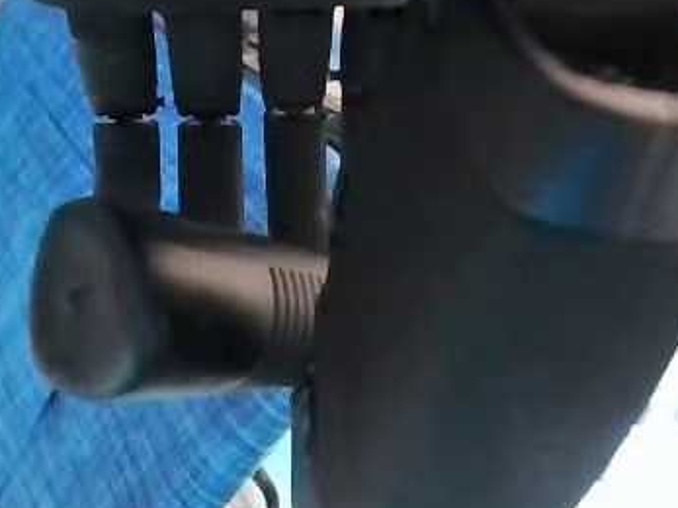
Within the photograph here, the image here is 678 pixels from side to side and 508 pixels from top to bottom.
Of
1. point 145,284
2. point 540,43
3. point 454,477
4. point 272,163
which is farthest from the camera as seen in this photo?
point 272,163

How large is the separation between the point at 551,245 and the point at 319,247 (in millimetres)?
89

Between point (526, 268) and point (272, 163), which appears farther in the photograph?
point (272, 163)

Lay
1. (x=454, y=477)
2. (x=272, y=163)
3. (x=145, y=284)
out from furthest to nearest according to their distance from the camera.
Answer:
(x=272, y=163)
(x=145, y=284)
(x=454, y=477)

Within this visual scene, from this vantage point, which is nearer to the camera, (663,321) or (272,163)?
(663,321)

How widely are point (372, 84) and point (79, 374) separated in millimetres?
70

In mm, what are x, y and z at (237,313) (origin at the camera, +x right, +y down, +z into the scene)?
(-18, 10, 102)

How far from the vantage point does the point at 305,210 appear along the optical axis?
0.14 meters

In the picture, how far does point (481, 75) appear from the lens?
2.01 inches

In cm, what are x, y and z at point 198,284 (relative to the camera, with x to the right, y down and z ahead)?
(-2.4, 0.5, 10.1)

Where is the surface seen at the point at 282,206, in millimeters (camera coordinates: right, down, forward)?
(-14, -12, 141)

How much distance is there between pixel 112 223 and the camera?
0.326ft

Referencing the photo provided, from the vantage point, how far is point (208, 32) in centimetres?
12.0

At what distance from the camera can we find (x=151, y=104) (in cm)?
13.1

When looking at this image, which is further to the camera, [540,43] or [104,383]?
[104,383]

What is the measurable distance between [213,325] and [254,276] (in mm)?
11

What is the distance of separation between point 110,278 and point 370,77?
56 mm

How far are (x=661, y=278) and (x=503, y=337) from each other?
14mm

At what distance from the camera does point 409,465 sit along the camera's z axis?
0.07 meters

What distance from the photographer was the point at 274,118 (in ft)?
0.45

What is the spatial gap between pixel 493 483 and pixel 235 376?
4.9 centimetres

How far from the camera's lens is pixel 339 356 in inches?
3.08

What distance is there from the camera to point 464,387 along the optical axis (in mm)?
65
